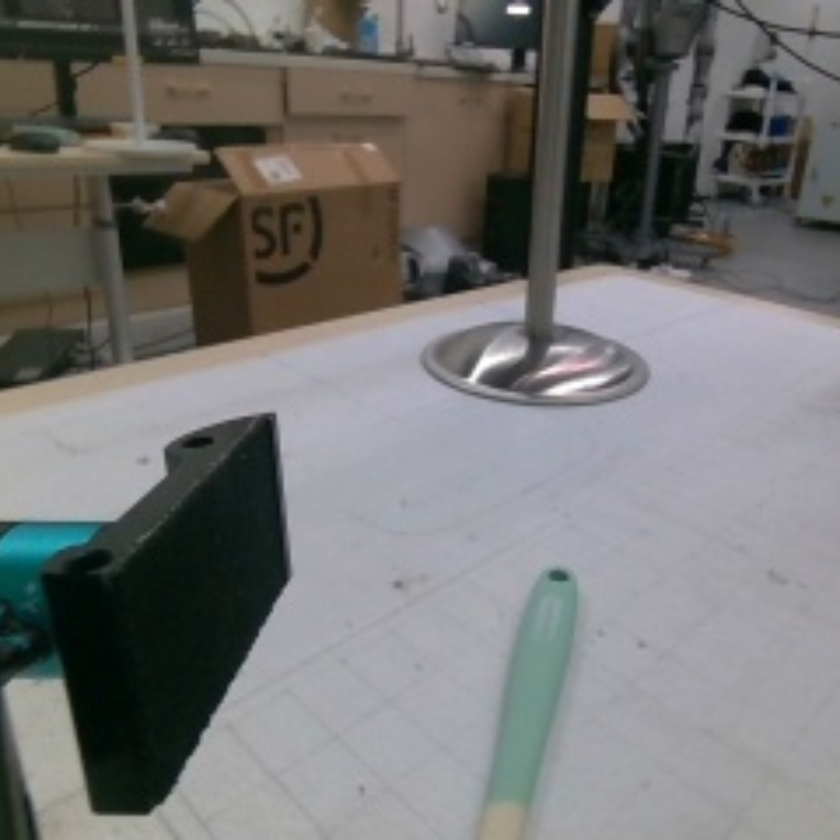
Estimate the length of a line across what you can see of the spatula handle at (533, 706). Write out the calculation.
True size ~ 1.7 cm
Endpoints: (500, 699), (555, 711)
Size in pixels = sqrt((555 - 500)**2 + (711 - 699)**2) = 56 px
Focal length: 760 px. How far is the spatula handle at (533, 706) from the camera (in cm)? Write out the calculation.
Distance from the camera = focal length * true size / size in pixels = 760 * 1.7 / 56 = 23.1 cm
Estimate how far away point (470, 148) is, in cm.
347.4
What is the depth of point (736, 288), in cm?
349.5
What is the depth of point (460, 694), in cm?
23.2
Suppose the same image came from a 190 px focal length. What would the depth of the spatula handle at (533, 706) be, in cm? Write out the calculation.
Distance from the camera = focal length * true size / size in pixels = 190 * 1.7 / 56 = 5.8 cm
